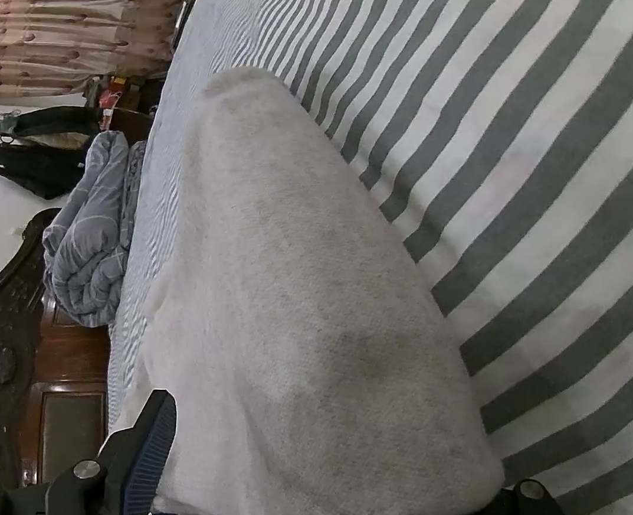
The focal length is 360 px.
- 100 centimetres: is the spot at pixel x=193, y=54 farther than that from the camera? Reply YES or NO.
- NO
